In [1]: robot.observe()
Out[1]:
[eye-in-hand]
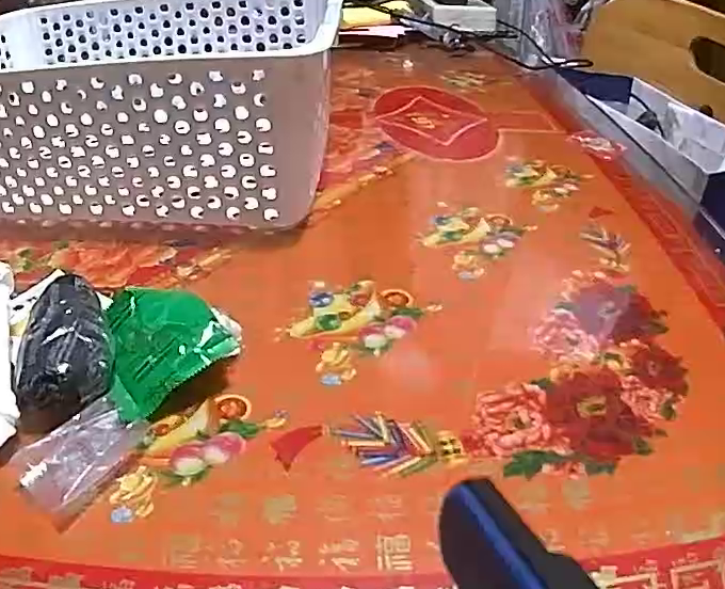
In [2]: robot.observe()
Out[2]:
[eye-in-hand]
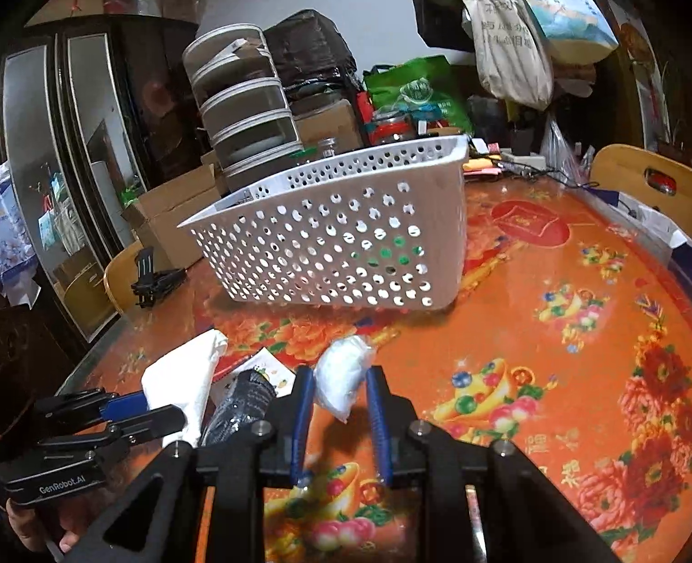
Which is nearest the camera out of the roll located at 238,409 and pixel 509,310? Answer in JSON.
{"result": "roll located at 238,409"}
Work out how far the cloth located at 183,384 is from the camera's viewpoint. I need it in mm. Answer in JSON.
{"result_mm": 153}
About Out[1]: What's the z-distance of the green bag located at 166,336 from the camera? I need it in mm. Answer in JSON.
{"result_mm": 294}
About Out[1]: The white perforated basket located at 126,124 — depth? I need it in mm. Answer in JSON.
{"result_mm": 351}
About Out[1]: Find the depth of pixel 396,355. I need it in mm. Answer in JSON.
{"result_mm": 332}
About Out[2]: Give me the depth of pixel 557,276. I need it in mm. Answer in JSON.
{"result_mm": 217}
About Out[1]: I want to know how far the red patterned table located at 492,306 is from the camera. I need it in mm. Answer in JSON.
{"result_mm": 369}
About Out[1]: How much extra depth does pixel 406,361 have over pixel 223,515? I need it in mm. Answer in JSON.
{"result_mm": 80}
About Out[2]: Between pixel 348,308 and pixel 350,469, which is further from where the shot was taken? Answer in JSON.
{"result": "pixel 348,308"}
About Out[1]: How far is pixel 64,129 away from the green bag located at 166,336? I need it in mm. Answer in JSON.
{"result_mm": 158}
